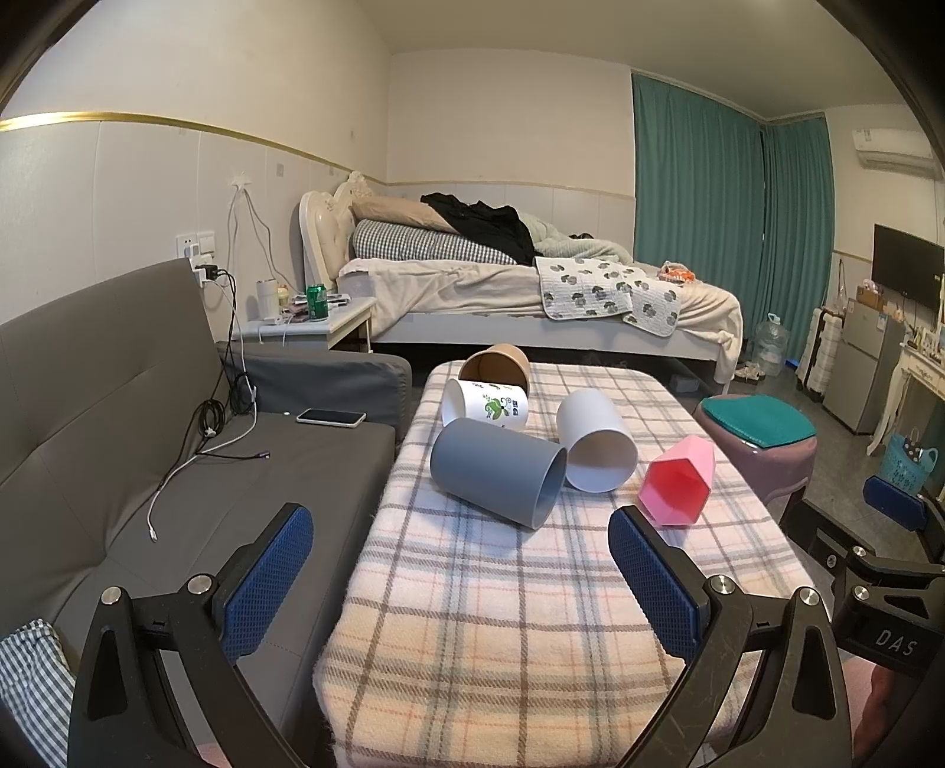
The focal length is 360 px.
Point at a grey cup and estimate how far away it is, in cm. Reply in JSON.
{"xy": [510, 473], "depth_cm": 26.6}
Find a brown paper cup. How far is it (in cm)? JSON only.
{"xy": [503, 364], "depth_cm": 43.9}
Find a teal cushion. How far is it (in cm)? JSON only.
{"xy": [762, 419], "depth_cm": 53.4}
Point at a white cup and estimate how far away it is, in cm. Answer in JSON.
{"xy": [592, 430], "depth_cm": 30.0}
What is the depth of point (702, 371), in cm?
173.2
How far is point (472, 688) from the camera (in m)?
0.16
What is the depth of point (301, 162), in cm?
129.2
